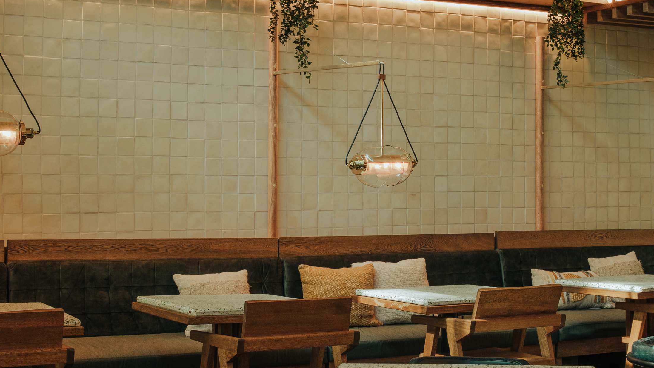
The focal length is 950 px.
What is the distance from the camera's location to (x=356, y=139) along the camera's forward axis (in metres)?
7.13

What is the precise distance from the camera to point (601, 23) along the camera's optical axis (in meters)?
8.07

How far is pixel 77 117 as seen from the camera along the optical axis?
6189mm

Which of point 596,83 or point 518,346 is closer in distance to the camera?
point 518,346

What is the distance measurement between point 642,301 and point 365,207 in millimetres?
2085

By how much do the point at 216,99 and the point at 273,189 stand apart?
2.46ft

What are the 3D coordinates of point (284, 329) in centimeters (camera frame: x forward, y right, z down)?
(443, -19, 67)

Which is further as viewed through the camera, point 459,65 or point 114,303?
point 459,65

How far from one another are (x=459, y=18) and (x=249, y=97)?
192 centimetres

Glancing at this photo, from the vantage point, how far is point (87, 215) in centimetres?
621

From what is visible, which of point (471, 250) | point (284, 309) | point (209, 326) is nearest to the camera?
point (284, 309)

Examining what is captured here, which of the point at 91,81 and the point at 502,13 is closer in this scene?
the point at 91,81

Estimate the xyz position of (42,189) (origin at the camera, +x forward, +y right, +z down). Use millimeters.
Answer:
(6089, -1810, 32)

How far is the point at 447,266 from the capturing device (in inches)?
281

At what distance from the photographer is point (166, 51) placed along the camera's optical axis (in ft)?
21.2

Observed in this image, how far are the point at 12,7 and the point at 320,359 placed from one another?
9.89ft

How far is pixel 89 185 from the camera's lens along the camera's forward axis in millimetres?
6217

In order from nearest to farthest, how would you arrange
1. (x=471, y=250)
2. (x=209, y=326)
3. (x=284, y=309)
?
(x=284, y=309), (x=209, y=326), (x=471, y=250)

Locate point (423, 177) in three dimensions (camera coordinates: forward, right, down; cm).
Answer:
(739, 75, -5)

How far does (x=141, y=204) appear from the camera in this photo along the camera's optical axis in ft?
20.9

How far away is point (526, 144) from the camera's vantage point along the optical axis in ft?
25.6

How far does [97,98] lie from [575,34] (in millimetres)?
3679

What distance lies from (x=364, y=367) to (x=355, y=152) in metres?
4.16
